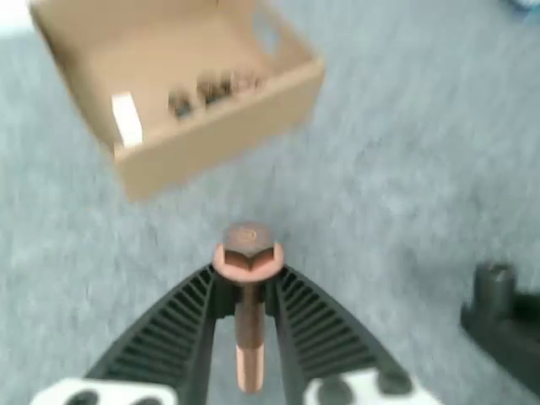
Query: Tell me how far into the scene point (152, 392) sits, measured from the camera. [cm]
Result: 7.3 cm
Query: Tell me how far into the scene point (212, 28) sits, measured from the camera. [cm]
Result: 42.6 cm
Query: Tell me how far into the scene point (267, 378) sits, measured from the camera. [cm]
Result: 26.5 cm
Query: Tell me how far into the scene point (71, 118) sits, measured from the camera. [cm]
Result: 35.4 cm
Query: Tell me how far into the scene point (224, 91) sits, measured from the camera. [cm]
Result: 36.9 cm
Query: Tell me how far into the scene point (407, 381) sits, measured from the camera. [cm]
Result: 7.4 cm
